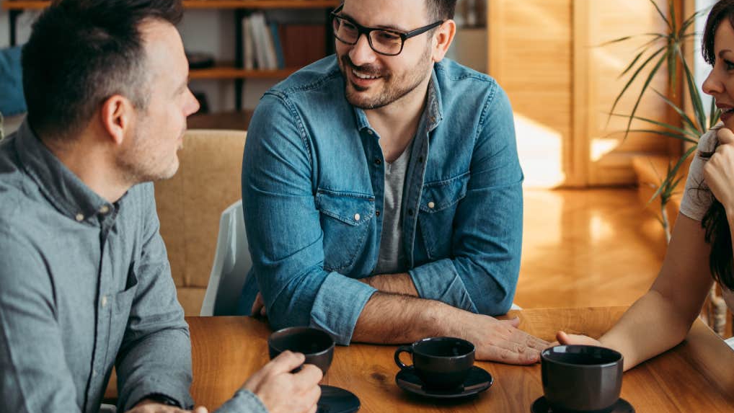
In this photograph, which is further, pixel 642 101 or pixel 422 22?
pixel 642 101

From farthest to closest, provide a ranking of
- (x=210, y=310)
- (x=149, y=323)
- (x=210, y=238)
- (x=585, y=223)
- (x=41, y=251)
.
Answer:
(x=585, y=223) → (x=210, y=238) → (x=210, y=310) → (x=149, y=323) → (x=41, y=251)

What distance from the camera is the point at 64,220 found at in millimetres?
1331

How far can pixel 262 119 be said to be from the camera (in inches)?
72.5

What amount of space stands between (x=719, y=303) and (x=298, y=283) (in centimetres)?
169

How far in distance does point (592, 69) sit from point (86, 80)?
490 centimetres

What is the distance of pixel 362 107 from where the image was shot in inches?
73.5

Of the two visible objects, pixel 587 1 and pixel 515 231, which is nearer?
pixel 515 231

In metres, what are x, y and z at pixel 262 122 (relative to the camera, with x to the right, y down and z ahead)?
(-0.17, -0.14, 1.84)

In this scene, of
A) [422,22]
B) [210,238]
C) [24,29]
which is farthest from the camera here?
[24,29]

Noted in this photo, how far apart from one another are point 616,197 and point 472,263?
421cm

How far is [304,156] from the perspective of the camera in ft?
6.00

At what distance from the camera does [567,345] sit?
1390 mm

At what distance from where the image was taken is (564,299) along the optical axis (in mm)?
4183

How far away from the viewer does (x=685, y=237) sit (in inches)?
67.3

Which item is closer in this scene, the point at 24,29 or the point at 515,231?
the point at 515,231

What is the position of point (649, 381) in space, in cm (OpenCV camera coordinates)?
(36, 22, 147)

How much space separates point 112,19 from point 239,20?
5.73 metres

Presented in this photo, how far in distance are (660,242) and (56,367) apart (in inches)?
166

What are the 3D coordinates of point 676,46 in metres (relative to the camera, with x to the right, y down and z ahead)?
(0.82, -0.42, 2.99)

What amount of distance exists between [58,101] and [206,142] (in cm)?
157

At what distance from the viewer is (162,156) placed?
1392 mm

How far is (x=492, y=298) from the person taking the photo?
74.3 inches
